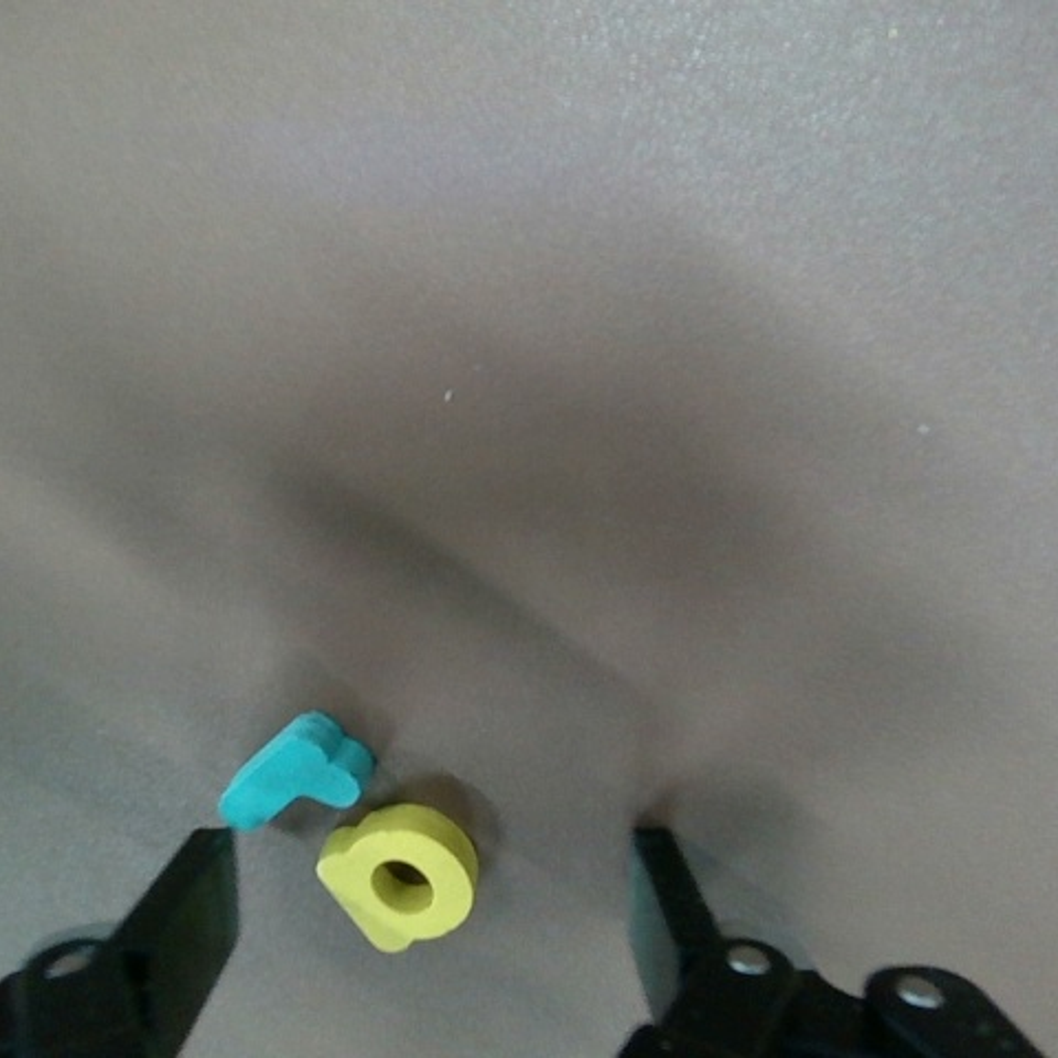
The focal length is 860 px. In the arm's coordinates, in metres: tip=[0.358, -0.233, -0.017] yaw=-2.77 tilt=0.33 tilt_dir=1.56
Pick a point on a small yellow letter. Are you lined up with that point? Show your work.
Small yellow letter: pixel (400, 871)
Going straight down, the gripper lands at: (429, 861)
Offset right in the image ≈ -0.004 m
Offset up in the image ≈ 0.007 m
Image right, in the arm's axes = (cos(yaw), sin(yaw)) = (cos(-2.77), sin(-2.77)) = (-0.932, -0.363)
Image up, in the arm's axes = (-sin(yaw), cos(yaw)) = (0.363, -0.932)
Move = offset right * image right + offset up * image up = -0.004 * (-0.932, -0.363) + 0.007 * (0.363, -0.932) = (0.006, -0.005) m
New position = tip + move = (0.358, -0.233) + (0.006, -0.005) = (0.364, -0.238) m
Distance to move = sqrt(0.006^2 + (-0.005)^2) = 0.008 m
Lined up (within 0.02 m)? 0.008 < 0.02, so yes
